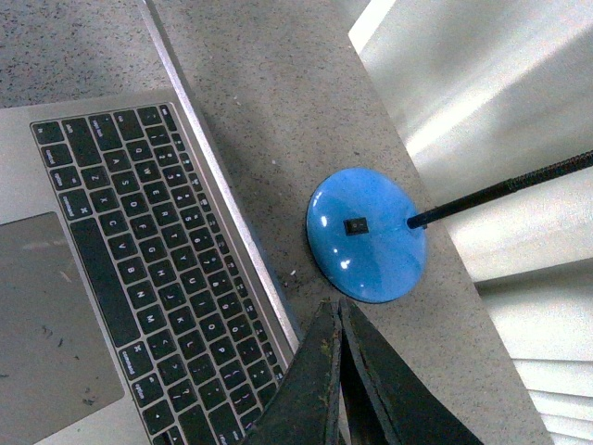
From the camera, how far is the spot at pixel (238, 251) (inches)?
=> about 11.9 in
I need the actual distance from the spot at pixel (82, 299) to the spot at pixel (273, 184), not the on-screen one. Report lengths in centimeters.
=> about 18.2 cm
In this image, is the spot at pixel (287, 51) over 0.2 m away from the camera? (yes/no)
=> yes
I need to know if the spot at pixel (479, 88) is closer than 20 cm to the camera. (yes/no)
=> no
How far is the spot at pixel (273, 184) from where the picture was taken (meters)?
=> about 0.348 m
